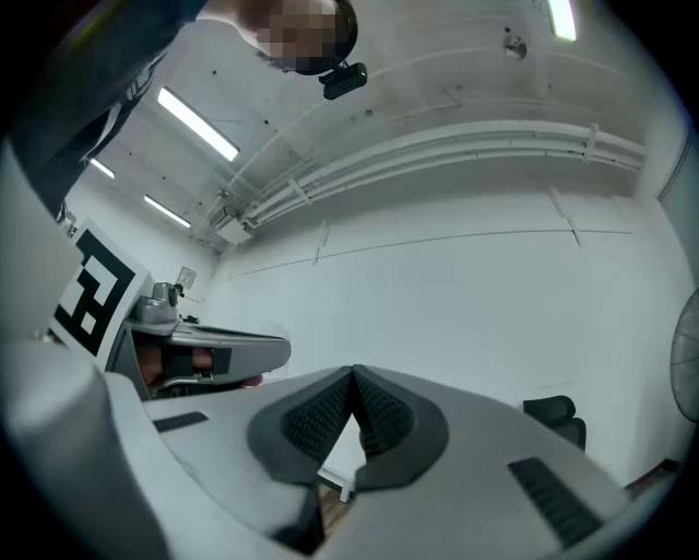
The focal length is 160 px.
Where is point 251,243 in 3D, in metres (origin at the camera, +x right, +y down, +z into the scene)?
(-2.351, -0.911, 3.473)

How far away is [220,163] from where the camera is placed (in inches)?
78.30

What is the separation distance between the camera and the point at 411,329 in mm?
1119

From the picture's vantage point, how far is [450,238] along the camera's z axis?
1.231 m

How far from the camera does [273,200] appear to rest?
1.999 metres

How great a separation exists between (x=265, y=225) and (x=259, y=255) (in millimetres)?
976

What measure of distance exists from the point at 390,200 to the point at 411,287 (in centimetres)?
110.9

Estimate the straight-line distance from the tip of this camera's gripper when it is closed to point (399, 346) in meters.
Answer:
1.136

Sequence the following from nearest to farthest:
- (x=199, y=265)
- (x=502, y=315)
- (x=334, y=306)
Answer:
(x=502, y=315) → (x=334, y=306) → (x=199, y=265)

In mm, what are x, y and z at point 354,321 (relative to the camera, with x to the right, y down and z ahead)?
(21, 329, 1373)

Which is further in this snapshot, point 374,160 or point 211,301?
point 211,301

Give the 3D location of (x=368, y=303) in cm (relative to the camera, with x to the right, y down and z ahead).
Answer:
(14.0, 18.0, 137.7)

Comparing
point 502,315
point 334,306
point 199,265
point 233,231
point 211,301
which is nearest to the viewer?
point 502,315

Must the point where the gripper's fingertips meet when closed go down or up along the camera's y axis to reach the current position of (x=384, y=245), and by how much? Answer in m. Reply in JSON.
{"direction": "up", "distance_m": 0.403}

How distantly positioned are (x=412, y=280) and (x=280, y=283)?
170.7cm

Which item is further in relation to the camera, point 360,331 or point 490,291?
point 360,331

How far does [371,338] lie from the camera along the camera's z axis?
123.4 centimetres

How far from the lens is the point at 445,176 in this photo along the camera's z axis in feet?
4.987

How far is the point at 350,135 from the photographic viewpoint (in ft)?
5.855

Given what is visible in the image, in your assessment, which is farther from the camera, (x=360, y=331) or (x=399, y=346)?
(x=360, y=331)

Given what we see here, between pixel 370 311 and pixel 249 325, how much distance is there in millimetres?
1891

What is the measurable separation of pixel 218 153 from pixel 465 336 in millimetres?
3900

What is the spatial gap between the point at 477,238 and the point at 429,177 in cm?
101.4

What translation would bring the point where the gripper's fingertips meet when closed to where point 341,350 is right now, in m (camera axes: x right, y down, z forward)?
(-0.082, 0.518, 1.211)

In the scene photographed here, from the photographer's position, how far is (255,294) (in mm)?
2400

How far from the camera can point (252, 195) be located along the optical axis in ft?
8.756

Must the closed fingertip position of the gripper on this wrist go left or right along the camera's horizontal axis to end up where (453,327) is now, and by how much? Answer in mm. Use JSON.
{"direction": "right", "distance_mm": 687}
